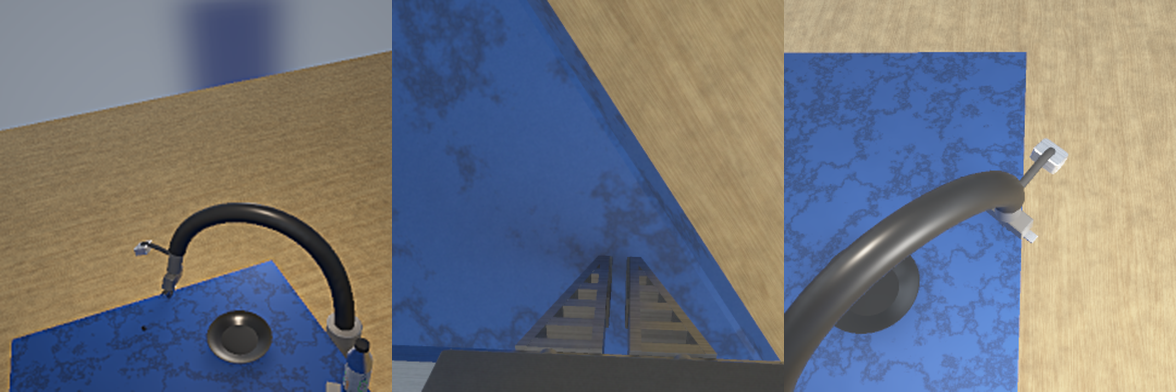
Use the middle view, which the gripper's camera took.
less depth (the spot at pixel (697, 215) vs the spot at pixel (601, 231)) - The spot at pixel (601, 231).
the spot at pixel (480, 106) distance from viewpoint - 16 cm.
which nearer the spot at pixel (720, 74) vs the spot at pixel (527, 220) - The spot at pixel (527, 220).
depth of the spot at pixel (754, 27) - 88 cm.
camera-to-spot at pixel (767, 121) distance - 92 cm.
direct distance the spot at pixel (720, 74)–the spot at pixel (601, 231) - 88 cm.
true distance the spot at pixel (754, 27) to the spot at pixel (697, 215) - 46 cm.
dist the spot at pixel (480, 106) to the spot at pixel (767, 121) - 90 cm.
